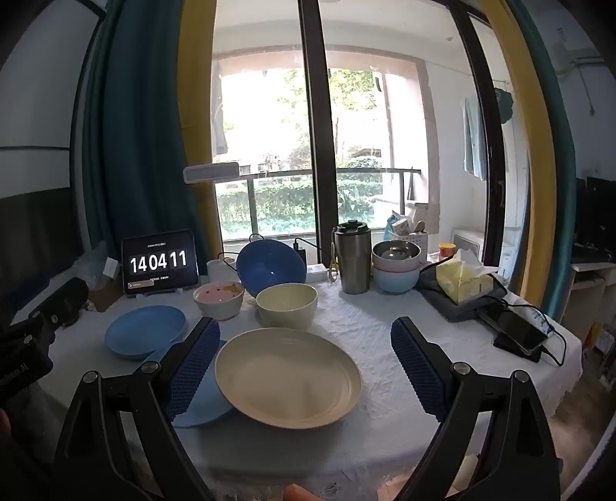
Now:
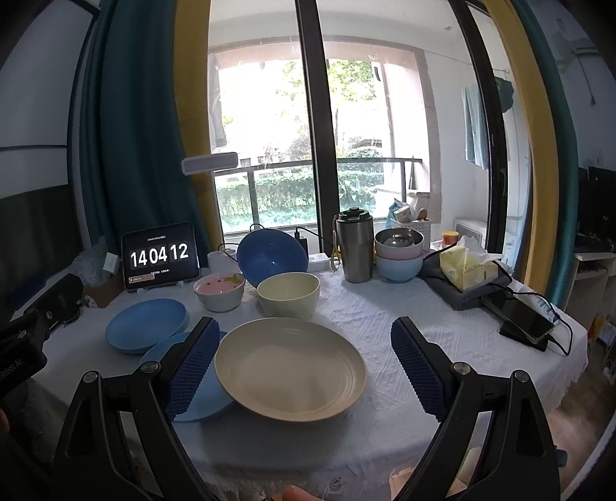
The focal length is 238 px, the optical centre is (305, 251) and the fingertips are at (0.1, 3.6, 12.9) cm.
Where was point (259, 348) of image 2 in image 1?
[257, 357]
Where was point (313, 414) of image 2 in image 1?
[309, 421]
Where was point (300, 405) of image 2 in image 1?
[296, 412]
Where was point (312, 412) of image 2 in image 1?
[308, 420]
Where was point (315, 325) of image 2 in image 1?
[312, 336]
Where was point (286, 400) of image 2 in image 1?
[282, 407]
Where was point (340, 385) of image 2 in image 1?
[335, 393]
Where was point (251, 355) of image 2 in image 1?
[249, 364]
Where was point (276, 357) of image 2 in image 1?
[274, 366]
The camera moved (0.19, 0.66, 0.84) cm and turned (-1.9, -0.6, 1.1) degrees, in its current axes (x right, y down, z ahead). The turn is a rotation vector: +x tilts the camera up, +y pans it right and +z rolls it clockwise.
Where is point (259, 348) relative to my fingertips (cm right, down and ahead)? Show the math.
In image 1: (257, 357)
Lens distortion: small
Without the rotation = (257, 357) rotated by (1.9, 0.6, -1.1) degrees = (262, 348)
Shift in x = 262 - 259 = 3 px, too small to triangulate
Depth by eye ≈ 32.6 cm
Right of the camera ≈ -6.7 cm
Down from the camera ≈ 14.3 cm
Offset = (right, down, depth) - fingertips = (-6.7, 14.3, 32.6) - (0.1, 3.6, 12.9) = (-6.8, 10.7, 19.7) cm
Between the fingers? no
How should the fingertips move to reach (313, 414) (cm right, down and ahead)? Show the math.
In image 1: (309, 421)
Lens distortion: too large to triangulate
Depth by eye ≈ 21.9 cm
Right of the camera ≈ 0.9 cm
Down from the camera ≈ 18.1 cm
Offset = (right, down, depth) - fingertips = (0.9, 18.1, 21.9) - (0.1, 3.6, 12.9) = (0.8, 14.5, 9.0) cm
Between the fingers? no
